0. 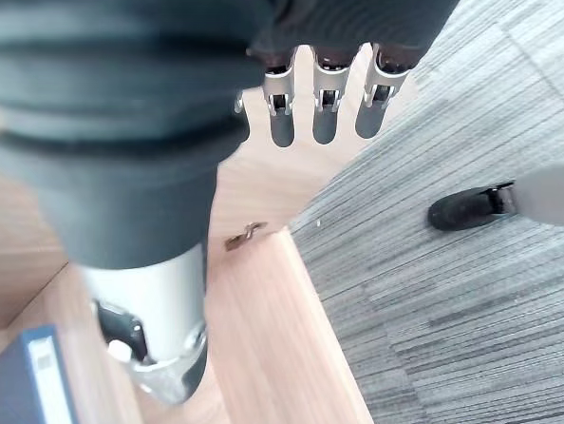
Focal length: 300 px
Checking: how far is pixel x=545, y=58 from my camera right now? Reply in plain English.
The distance between the camera and pixel x=545, y=58 comes out to 0.594 m.
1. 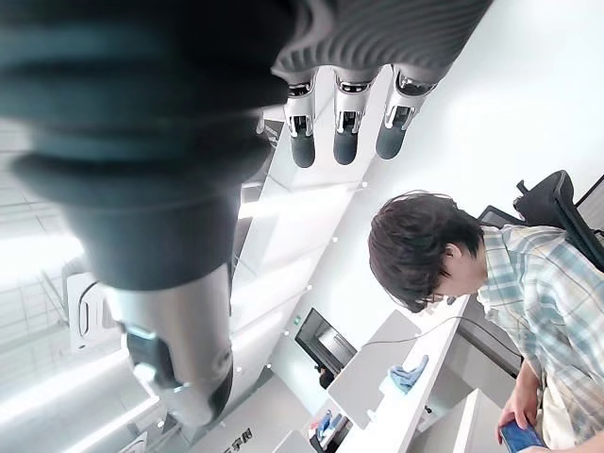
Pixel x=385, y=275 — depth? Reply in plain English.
The depth of pixel x=385, y=275 is 0.588 m.
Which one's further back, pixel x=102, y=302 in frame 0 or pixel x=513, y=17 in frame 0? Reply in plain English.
In terms of distance to the camera, between pixel x=102, y=302 in frame 0 and pixel x=513, y=17 in frame 0 the larger belongs to pixel x=513, y=17 in frame 0.
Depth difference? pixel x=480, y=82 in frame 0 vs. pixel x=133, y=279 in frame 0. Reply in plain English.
Along the optical axis, pixel x=480, y=82 in frame 0 is offset behind pixel x=133, y=279 in frame 0 by 0.545 m.
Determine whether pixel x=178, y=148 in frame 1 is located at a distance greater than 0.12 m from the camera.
no
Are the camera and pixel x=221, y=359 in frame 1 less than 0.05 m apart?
no
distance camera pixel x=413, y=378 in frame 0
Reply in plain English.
Measured from the camera, pixel x=413, y=378 in frame 0 is 0.652 m away.
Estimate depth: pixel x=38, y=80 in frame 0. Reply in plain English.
The camera sees pixel x=38, y=80 in frame 0 at a depth of 0.047 m.
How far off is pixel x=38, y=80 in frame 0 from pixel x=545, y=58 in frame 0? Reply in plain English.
Straight-line distance, pixel x=545, y=58 in frame 0 to pixel x=38, y=80 in frame 0: 0.810 m.
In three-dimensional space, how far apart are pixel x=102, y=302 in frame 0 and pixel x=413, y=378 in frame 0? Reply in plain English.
The Euclidean distance from pixel x=102, y=302 in frame 0 to pixel x=413, y=378 in frame 0 measures 0.728 m.
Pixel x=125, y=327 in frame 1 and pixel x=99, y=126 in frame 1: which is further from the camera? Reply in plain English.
Depth comparison of pixel x=125, y=327 in frame 1 and pixel x=99, y=126 in frame 1: the farther is pixel x=125, y=327 in frame 1.
